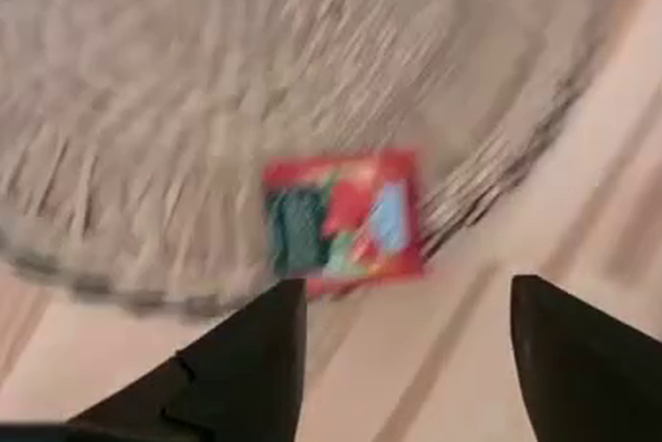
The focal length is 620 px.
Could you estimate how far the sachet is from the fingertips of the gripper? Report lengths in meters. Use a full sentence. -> Measured from the fingertips, the sachet is 0.197 metres away.
